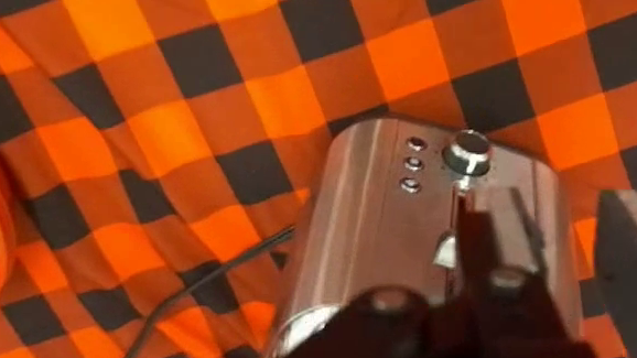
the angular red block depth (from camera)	Not in view
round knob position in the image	(466, 151)
